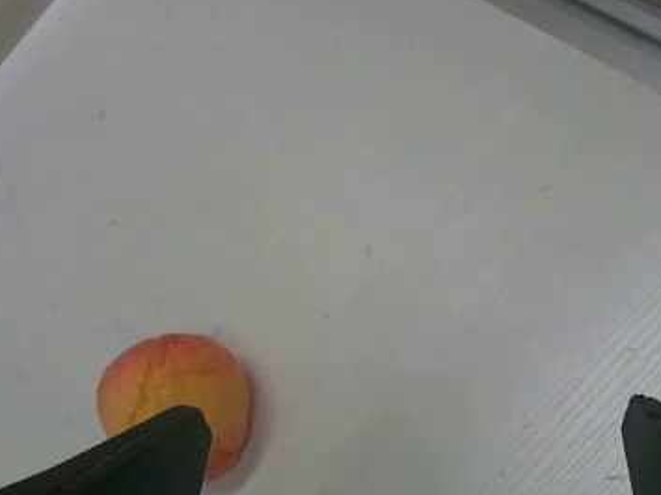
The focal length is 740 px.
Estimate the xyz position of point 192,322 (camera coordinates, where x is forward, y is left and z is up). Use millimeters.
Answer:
(405, 73, -41)

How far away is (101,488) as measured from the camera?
10.6cm

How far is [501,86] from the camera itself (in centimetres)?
36.4

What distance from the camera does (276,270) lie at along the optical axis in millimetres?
390

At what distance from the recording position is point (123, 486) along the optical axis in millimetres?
113

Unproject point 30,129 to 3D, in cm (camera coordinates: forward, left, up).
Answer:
(55.5, 20.7, 8.1)

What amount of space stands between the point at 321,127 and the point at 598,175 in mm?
160

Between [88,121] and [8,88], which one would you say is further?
[8,88]

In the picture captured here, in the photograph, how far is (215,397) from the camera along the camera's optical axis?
33.0cm

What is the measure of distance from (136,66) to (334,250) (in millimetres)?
229

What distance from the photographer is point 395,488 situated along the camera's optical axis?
30.8 cm

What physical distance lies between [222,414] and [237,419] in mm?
10

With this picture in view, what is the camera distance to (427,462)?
0.30 metres

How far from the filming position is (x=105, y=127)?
0.51 meters

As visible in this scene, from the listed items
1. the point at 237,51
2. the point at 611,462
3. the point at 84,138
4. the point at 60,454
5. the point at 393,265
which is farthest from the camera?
the point at 84,138

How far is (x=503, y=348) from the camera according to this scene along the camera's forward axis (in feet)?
1.01

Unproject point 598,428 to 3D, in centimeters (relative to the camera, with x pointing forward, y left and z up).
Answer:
(27.4, -10.6, -7.1)

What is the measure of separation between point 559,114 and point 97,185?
0.29 metres

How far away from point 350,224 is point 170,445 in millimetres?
253

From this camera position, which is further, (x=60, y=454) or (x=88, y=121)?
(x=88, y=121)

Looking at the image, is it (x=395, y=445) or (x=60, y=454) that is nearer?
(x=395, y=445)

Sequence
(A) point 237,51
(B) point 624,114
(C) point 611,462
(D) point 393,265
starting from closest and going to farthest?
1. (C) point 611,462
2. (B) point 624,114
3. (D) point 393,265
4. (A) point 237,51
